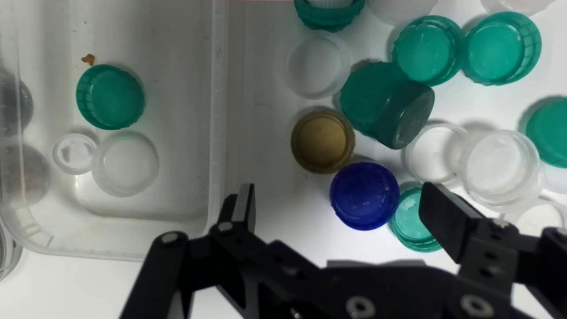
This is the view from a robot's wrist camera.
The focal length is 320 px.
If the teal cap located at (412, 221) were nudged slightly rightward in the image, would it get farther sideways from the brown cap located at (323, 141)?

yes

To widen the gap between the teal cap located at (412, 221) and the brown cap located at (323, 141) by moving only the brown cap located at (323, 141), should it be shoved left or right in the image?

left

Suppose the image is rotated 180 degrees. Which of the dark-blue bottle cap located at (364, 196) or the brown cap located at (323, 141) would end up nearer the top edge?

the dark-blue bottle cap

